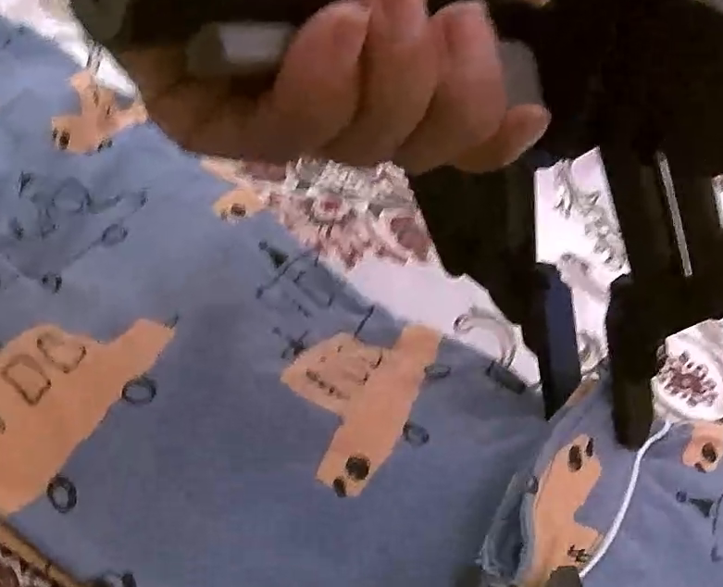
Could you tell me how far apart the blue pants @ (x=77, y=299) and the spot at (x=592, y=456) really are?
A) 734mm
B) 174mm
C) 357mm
B
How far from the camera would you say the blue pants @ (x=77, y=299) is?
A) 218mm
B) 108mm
A
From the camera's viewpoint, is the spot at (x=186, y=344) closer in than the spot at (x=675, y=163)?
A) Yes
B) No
B
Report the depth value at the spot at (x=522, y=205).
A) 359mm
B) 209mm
B
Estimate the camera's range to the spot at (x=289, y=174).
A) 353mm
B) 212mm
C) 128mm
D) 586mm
A
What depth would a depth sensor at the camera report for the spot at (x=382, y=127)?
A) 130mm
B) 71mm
A
